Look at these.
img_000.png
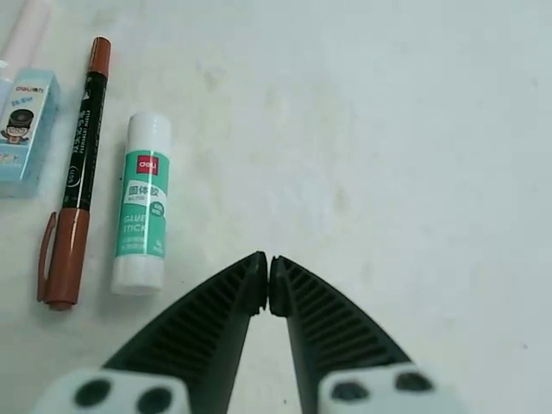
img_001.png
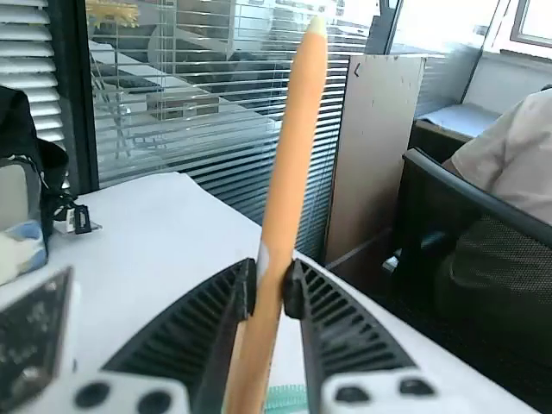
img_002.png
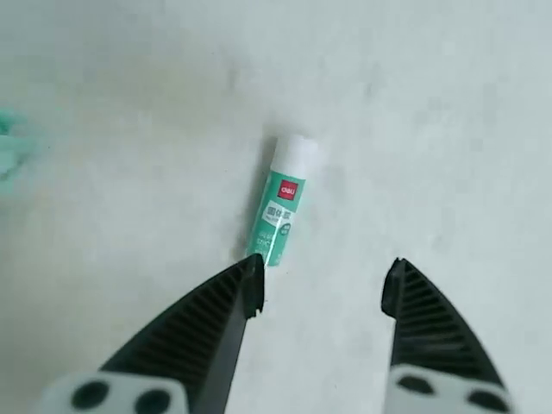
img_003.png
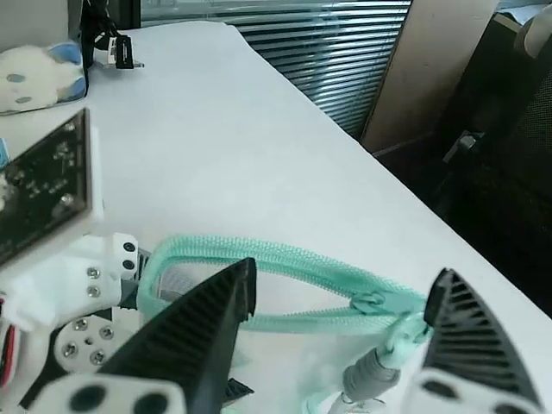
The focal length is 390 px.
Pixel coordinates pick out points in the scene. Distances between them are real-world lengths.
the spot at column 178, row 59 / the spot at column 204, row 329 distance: 0.56 metres
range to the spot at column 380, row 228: 0.46 metres
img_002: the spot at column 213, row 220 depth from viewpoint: 0.22 metres
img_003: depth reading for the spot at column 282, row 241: 0.42 metres
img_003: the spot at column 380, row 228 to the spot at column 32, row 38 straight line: 0.44 metres
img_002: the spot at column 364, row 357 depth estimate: 0.24 metres
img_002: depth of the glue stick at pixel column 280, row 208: 0.21 metres
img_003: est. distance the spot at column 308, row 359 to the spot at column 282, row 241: 0.12 metres
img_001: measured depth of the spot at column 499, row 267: 0.59 metres
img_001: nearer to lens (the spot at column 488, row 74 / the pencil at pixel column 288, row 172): the pencil at pixel column 288, row 172
